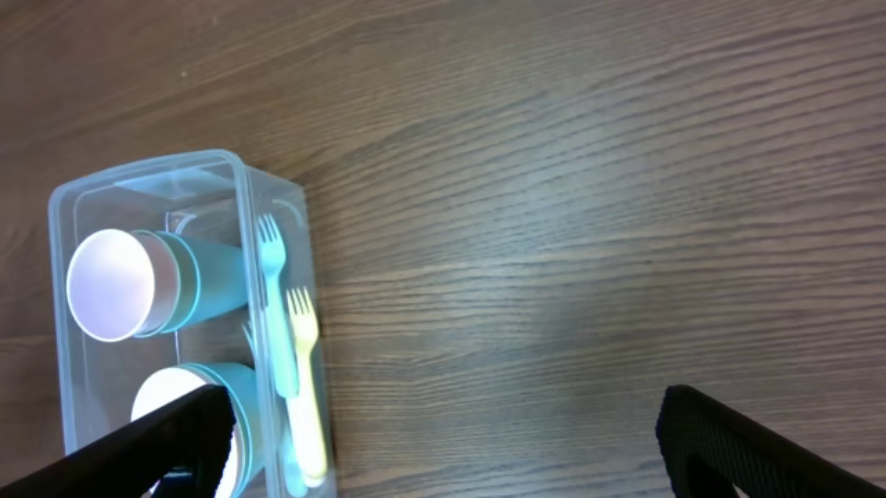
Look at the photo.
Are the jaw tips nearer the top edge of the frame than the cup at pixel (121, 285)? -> No
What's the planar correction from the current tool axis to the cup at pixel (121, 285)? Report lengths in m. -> 0.213 m to the left, 0.075 m down
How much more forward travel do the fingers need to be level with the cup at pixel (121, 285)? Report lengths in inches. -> Approx. 7.3 in
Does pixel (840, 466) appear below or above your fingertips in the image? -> Below
